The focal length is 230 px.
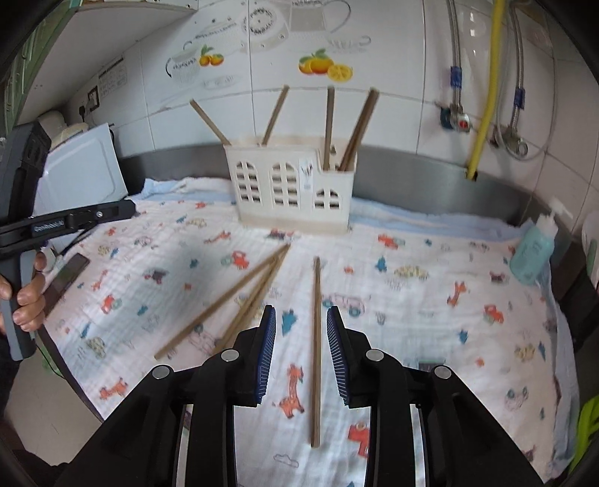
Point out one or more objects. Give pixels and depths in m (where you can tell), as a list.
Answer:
- blue soap bottle (534, 251)
- white appliance (81, 169)
- phone (67, 277)
- cream utensil holder (296, 187): 0.319 m

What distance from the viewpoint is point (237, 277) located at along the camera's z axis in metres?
0.299

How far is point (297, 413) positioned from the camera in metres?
0.170

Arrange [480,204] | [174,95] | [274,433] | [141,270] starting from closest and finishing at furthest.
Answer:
1. [274,433]
2. [141,270]
3. [480,204]
4. [174,95]

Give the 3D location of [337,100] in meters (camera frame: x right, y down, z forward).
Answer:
(0.072, -0.283, 0.352)

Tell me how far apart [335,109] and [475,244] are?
0.362 m

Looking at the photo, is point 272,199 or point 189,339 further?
point 272,199

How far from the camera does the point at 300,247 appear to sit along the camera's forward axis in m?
0.340

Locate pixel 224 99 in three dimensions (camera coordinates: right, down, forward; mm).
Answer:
(-158, -333, 392)

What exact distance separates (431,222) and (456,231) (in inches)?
2.18

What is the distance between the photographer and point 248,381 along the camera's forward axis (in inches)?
2.53

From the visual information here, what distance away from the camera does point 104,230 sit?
16.23 inches

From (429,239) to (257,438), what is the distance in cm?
37.5

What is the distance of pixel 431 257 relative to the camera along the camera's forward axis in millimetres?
314

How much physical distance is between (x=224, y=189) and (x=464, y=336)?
1.678ft

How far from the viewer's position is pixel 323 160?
0.296 metres

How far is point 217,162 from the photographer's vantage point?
47.2 centimetres

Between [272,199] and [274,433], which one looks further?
[272,199]
